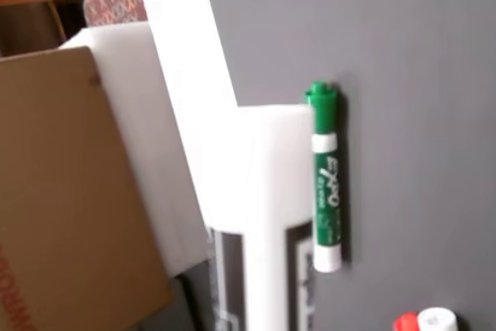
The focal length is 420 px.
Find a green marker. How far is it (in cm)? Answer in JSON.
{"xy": [322, 98], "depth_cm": 23.1}
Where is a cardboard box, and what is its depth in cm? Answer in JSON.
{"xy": [15, 138], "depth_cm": 55.9}
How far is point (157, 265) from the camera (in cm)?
68.1
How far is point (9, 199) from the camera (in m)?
0.55
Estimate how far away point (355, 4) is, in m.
0.21
